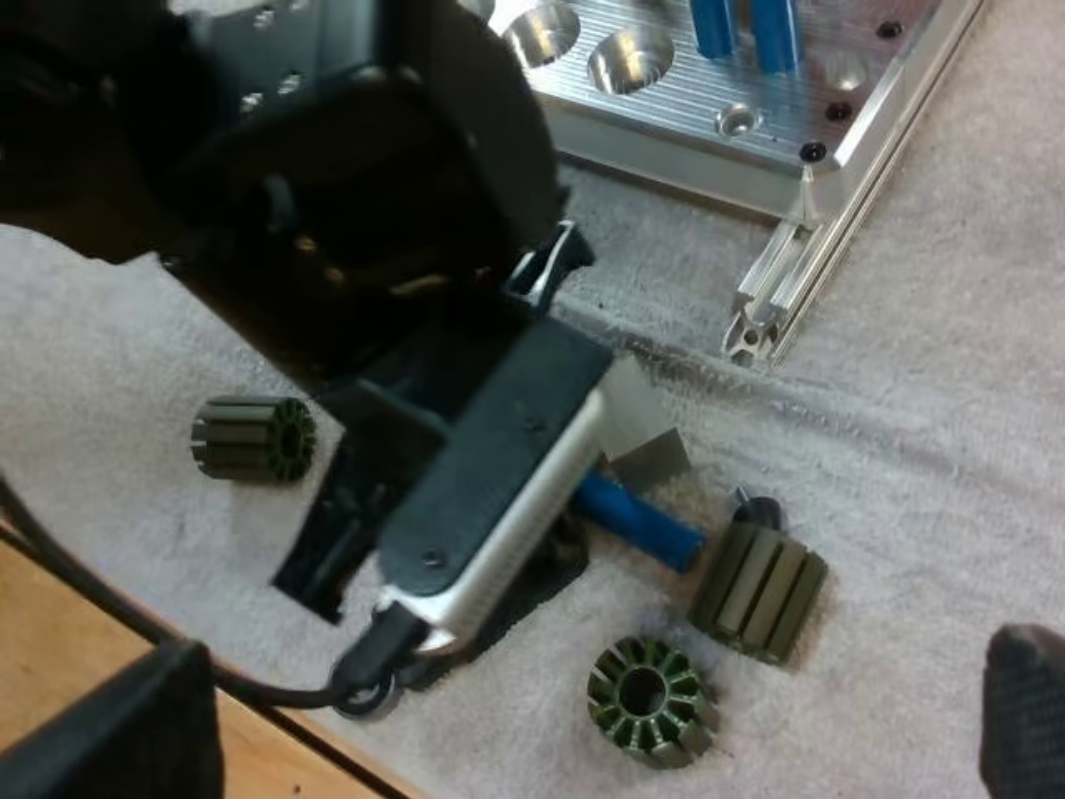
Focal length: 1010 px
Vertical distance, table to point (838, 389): 0 millimeters.
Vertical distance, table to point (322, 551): 115 millimeters.
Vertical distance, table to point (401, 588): 167 millimeters.
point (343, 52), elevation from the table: 252 millimeters.
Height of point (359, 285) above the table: 189 millimeters.
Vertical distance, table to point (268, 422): 37 millimeters.
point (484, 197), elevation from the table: 211 millimeters.
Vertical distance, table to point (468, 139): 227 millimeters.
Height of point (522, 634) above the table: 0 millimeters.
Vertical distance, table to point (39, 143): 257 millimeters.
